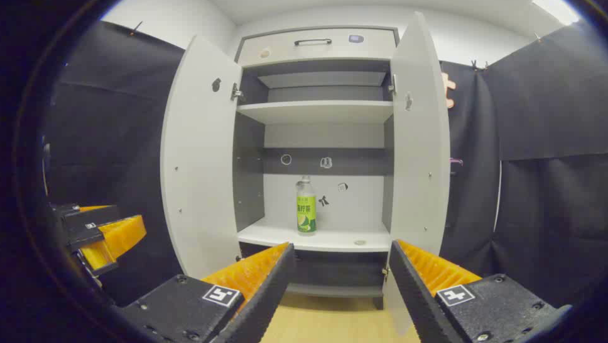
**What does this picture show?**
A wide-angle view from a robot shows an open white and grey cabinet with a green-labelled bottle on one of its shelves.

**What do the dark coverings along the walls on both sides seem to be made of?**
They seem to be made of black fabric.

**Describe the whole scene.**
A tall cabinet with white doors stands open in a room with white upper walls and dark coverings on either side. A bottle with a green label stands on a shelf inside. Black gripper parts with orange fingers and square black-and-white markers reach in from the lower part of the view.

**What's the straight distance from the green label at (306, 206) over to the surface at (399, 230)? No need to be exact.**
29 centimetres.

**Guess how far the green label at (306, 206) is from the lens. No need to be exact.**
61 centimetres.

